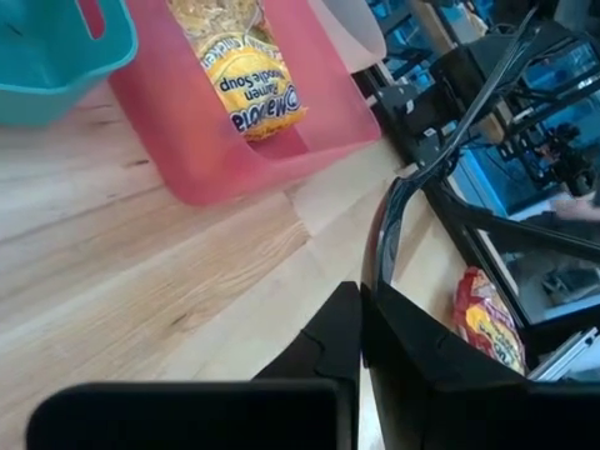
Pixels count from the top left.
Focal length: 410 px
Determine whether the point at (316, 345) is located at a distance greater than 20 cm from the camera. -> no
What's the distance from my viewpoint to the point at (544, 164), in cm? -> 174.7 cm
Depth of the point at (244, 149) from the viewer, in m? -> 0.198 m
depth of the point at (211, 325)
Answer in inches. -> 8.6 in
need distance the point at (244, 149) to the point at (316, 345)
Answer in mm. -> 145 mm
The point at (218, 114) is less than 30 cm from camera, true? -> yes
